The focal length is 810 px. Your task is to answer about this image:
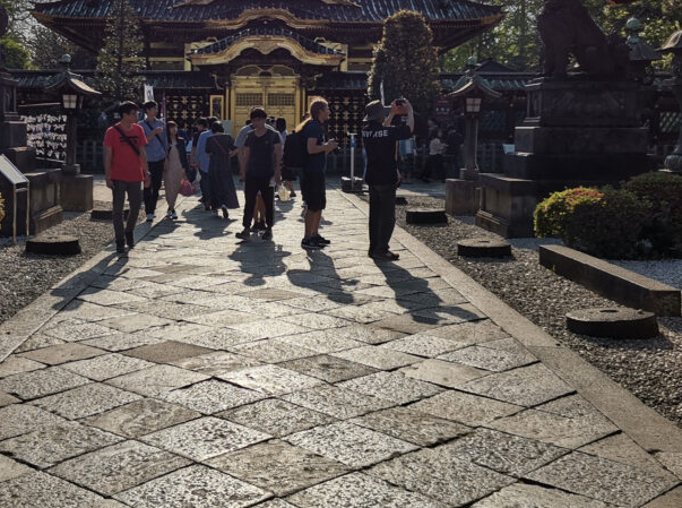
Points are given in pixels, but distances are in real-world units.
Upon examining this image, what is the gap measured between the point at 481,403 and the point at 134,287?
11.9 feet

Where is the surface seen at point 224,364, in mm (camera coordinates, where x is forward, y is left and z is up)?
(4541, 655, -619)

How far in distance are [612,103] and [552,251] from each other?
391cm

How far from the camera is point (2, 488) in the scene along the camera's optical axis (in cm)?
291

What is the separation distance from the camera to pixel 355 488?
9.96 ft

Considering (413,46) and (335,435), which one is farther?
(413,46)

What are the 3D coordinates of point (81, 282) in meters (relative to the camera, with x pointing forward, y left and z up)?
(6.91, 2.26, -0.25)

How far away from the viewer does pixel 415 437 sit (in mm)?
3580

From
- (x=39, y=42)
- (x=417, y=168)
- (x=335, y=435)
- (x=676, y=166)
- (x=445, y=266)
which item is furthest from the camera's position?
(x=39, y=42)

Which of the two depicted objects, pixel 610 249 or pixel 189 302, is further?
pixel 610 249

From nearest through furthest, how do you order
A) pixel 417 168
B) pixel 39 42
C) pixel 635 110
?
pixel 635 110 < pixel 417 168 < pixel 39 42

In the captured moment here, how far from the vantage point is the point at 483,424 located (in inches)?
148

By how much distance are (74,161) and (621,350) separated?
1114cm

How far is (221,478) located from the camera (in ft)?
10.0

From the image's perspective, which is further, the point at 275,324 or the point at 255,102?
the point at 255,102

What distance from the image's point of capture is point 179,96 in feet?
85.0

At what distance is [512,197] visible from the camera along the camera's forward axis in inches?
418

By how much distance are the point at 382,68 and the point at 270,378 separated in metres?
19.5

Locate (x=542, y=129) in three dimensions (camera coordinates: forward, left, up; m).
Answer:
(10.87, -2.61, 1.64)

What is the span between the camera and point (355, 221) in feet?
39.8

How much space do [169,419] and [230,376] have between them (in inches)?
27.6

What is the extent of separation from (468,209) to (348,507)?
36.4ft

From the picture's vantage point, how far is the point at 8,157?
989 cm
